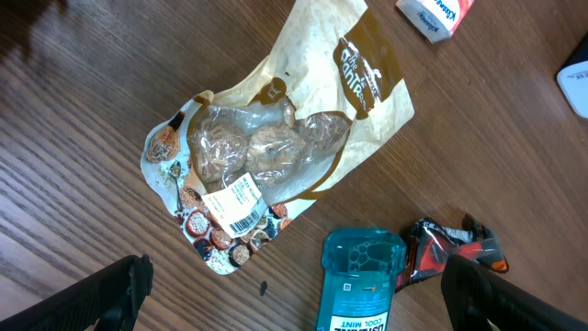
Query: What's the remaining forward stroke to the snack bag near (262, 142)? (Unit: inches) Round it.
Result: about 5 in
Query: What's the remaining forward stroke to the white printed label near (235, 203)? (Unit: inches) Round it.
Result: about 4 in
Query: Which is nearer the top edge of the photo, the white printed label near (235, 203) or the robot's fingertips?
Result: the white printed label near (235, 203)
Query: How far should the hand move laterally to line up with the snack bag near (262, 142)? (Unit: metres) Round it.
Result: left by 0.02 m
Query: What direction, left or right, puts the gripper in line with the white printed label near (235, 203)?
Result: left
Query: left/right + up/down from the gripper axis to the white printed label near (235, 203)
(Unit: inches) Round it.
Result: left by 2 in / down by 2 in
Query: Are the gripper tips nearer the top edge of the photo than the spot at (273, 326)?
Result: yes
